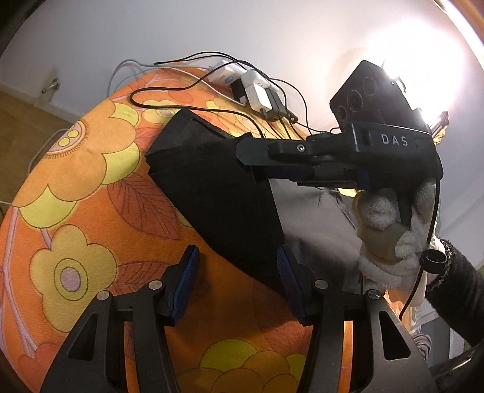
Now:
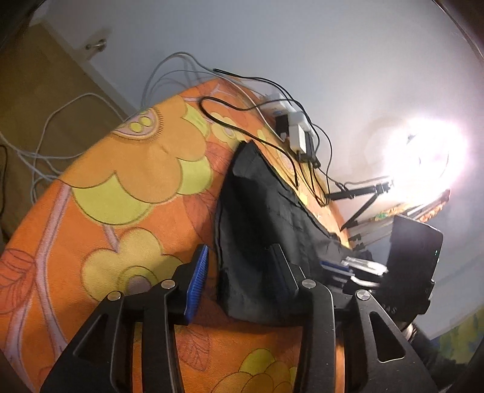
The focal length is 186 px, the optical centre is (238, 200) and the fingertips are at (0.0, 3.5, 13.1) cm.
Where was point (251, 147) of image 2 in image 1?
[182, 115]
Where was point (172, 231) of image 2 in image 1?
[96, 221]
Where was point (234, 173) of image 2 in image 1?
[159, 147]
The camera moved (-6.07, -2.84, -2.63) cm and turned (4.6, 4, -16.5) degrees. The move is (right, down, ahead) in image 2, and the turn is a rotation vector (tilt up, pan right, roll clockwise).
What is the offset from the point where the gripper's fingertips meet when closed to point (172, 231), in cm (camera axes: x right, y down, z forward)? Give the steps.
In image 1: (96, 221)
Lens distortion: too large to triangulate
Depth by eye ≈ 11.8 cm
Right of the camera ≈ -4.4 cm
Down from the camera ≈ 2.1 cm
From the fingertips = (right, down, depth) - fingertips = (-4.4, 2.1, 11.8) - (0.0, 3.5, 13.1) = (-4.4, -1.4, -1.3) cm
Would the fingertips close on that exact spot? maybe
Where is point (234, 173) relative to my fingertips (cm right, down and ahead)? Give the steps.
In image 1: (159, 147)
Lens distortion: small
With the camera's turn undone = (159, 147) rotated by (-4.6, -4, 16.5) degrees = (162, 139)
Disparity in x = 162 - 234 = -72 px
Pixels from centre = 162 - 238 = -76 px
Depth = (focal length × move right - pixels from centre × move ahead) / disparity = (186 × (-6.07) - (-76) × (-2.63)) / (-72) = (-1129.02 - 199.88) / (-72) = -1328.9 / (-72) = 18.5 cm
Right of the camera = (x - centre x) × depth / focal length = (234 - 238) × 18.5 / 186 = -0.4 cm
Down from the camera = (y - centre y) × depth / focal length = (173 - 200) × 18.5 / 186 = -2.7 cm
From the fingertips = (right, down, depth) - fingertips = (-0.4, -2.7, 18.5) - (0.0, 3.5, 13.1) = (-0.4, -6.2, 5.4) cm
Would the fingertips close on that exact spot? no
